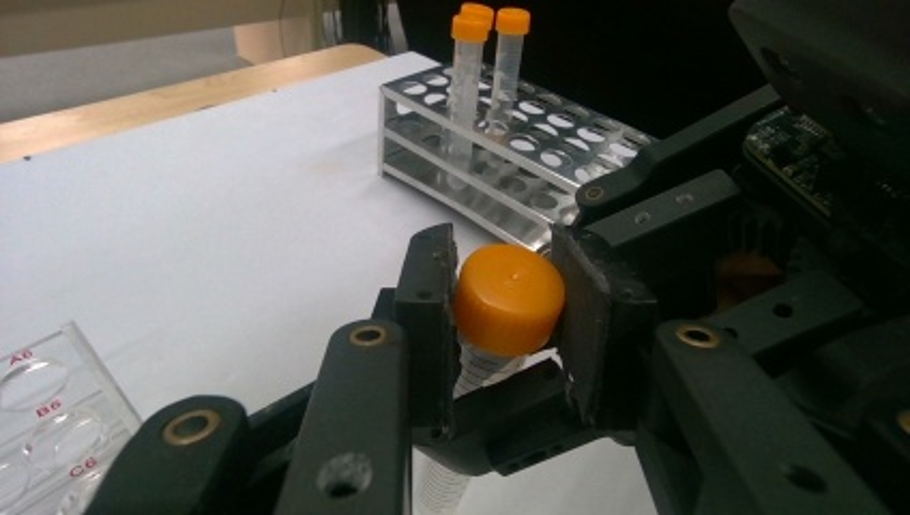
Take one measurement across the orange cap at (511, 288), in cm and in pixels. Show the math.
Real size ≈ 2.3 cm
Edge pixels: (491, 350), (524, 250)
Size in the image = √((524 − 491)² + (350 − 250)²) = 105 px
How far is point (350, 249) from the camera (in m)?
0.301
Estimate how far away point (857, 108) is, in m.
0.083
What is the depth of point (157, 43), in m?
2.108
